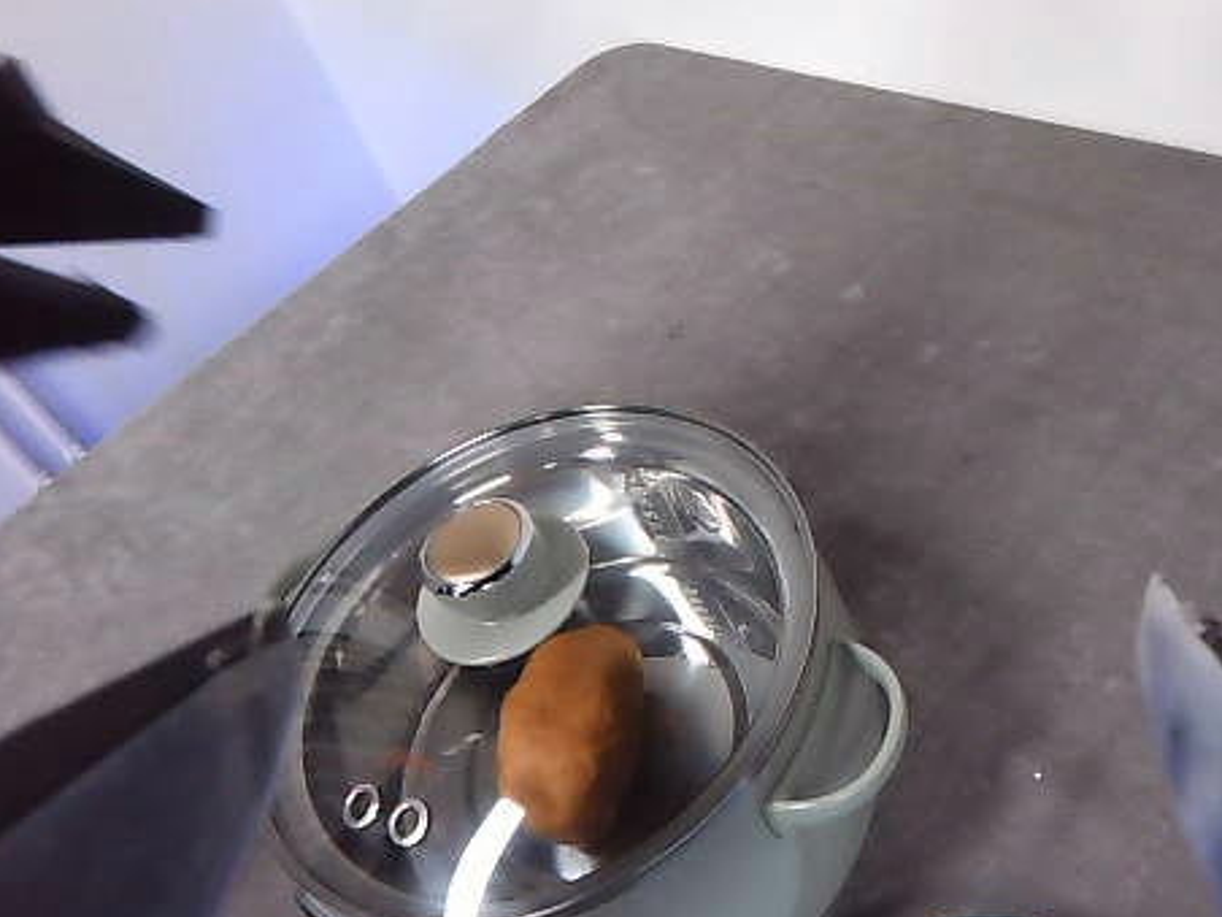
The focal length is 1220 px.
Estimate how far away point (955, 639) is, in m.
0.59
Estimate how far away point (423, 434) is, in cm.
81.1
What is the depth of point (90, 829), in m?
0.09
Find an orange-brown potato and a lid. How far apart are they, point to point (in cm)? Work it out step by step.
Orange-brown potato: pixel (574, 704), depth ≈ 49.5 cm
Lid: pixel (423, 609), depth ≈ 47.1 cm
Gap in the image plane ≈ 7.0 cm
Depth gap = 49.5 − 47.1 = 2.4 cm
Total distance = √(gap in the image plane² + depth gap²) = √(7.0² + 2.4²) = 7.4 cm
